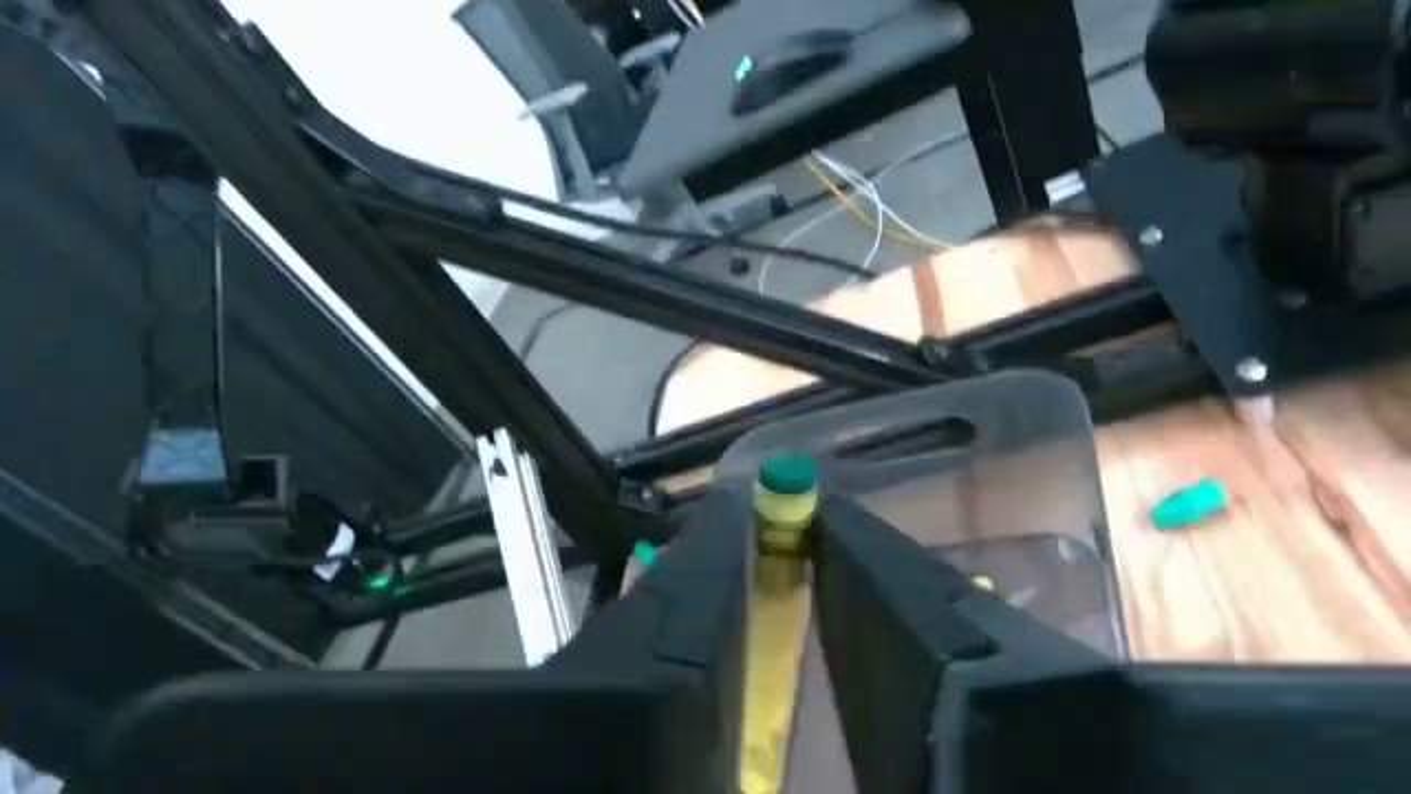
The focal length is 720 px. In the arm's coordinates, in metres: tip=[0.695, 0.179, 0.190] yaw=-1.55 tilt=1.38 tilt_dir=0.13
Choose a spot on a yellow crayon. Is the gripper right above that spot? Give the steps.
Yellow crayon: pixel (770, 581)
Spot straight below the gripper: (786, 519)
Error right in the picture ≈ -0.004 m
Error up in the picture ≈ -0.010 m
Picture right, in the arm's axes = (cos(yaw), sin(yaw)) = (cos(-1.55), sin(-1.55)) = (0.021, -1.000)
Picture up, in the arm's axes = (-sin(yaw), cos(yaw)) = (1.000, 0.021)
Move = error right × picture right + error up × picture up = -0.004 × (0.021, -1.000) + (-0.010) × (1.000, 0.021) = (-0.010, 0.004) m
Goal = tip + move = (0.695, 0.179) + (-0.010, 0.004) = (0.685, 0.183) m
Length of the move = √((-0.010)² + 0.004²) = 0.011 m
Lined up (within 0.02 m)? 0.011 < 0.02, so yes
